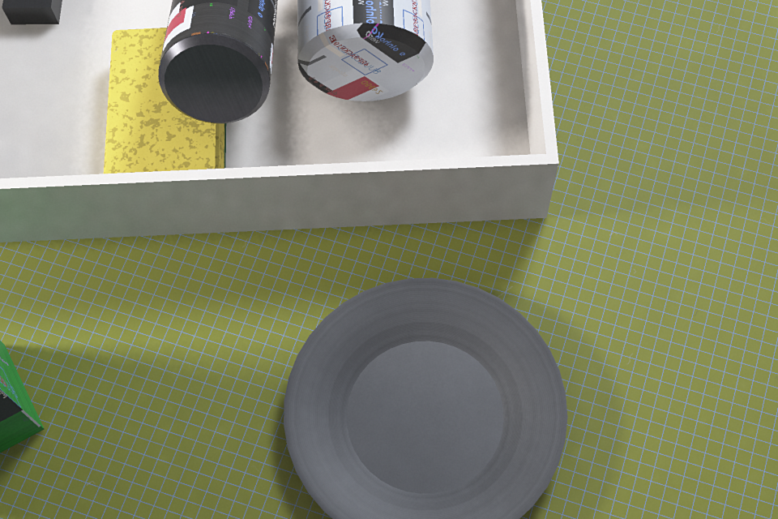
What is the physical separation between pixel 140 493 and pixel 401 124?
11.56 inches

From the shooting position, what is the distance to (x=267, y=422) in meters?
0.716

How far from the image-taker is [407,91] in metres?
0.803

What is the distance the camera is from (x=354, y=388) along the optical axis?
28.31 inches

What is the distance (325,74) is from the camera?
0.761 metres

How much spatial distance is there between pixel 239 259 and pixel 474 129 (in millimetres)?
180

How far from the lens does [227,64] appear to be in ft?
2.249

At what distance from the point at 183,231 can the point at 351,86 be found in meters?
0.146

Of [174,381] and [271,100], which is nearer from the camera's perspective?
[174,381]

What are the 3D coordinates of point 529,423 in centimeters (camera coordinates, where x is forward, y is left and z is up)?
(70.0, -8.4, -9.8)

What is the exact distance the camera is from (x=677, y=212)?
0.765 m

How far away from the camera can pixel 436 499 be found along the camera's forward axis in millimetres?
689

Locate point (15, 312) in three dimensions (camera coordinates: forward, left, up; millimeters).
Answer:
(749, 238, -34)

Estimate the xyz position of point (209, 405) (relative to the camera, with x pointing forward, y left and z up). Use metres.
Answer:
(0.721, 0.110, -0.090)

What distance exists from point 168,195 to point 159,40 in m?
0.130

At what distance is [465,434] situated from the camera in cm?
70.6

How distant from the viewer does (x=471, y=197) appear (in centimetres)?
73.4

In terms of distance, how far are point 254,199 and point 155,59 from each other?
133 mm

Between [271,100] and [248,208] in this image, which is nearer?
[248,208]

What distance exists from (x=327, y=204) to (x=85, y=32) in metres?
0.235
